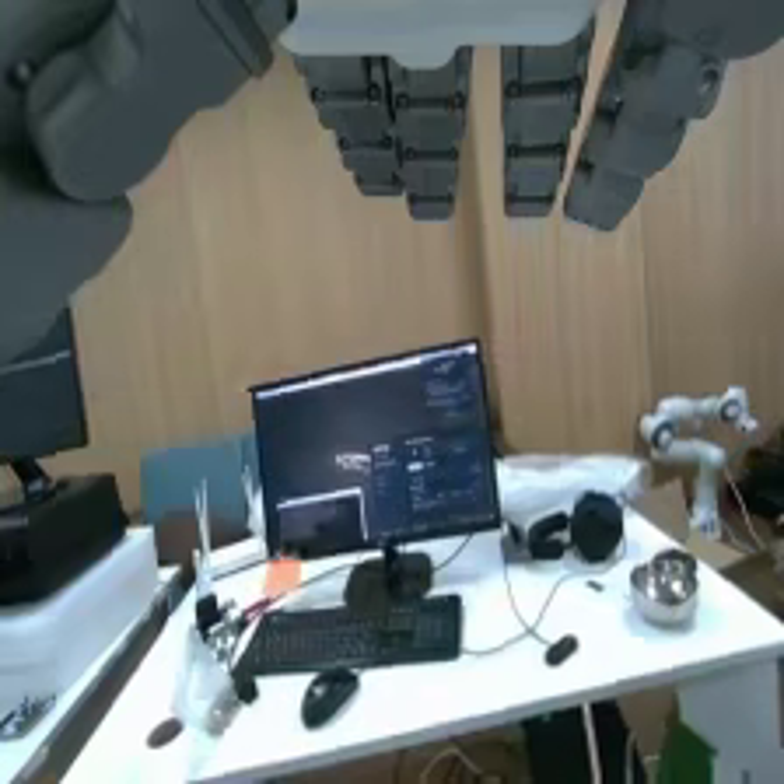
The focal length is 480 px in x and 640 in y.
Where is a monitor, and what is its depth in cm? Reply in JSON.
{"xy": [386, 453], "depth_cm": 111.1}
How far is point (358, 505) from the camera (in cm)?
111.7
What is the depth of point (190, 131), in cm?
272.7
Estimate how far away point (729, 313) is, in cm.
289.9
